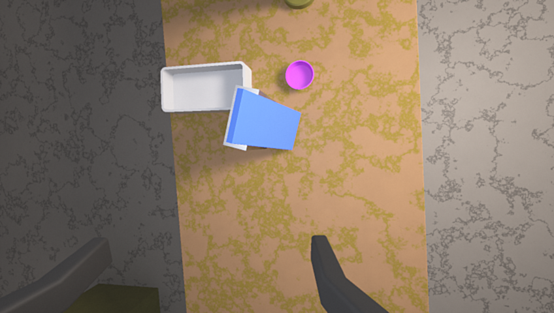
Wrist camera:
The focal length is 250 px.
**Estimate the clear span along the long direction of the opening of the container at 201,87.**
224 millimeters

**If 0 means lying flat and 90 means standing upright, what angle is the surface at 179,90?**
0°

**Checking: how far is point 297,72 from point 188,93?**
307 millimeters

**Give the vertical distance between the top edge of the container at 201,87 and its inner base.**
43 millimeters

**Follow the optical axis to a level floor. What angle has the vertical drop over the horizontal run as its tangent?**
77°

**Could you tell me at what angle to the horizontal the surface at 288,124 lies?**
72°

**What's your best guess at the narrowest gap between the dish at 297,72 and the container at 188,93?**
95 millimeters

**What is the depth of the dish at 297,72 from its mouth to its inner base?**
17 millimeters

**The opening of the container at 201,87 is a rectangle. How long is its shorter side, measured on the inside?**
105 millimeters

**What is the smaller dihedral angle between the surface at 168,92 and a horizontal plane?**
90°

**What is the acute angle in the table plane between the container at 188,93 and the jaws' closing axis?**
0°

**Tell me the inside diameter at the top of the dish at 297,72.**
65 millimeters

